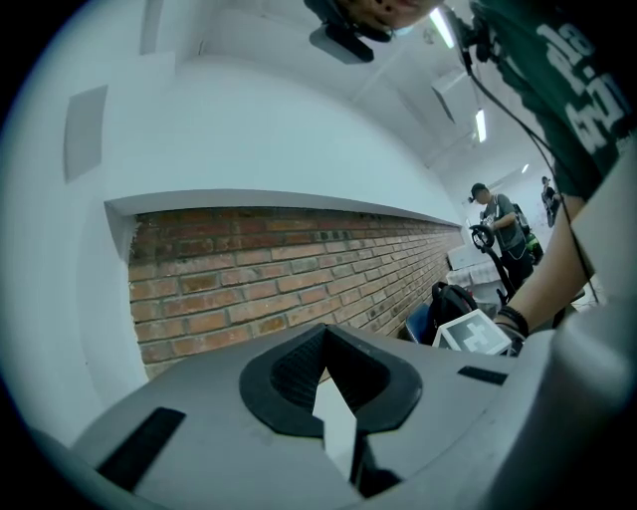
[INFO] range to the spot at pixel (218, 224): 45cm.
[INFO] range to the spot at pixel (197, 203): 37cm.
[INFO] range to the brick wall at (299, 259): 57cm.
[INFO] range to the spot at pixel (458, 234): 276cm.
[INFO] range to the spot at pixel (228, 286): 42cm.
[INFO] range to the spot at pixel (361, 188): 70cm.
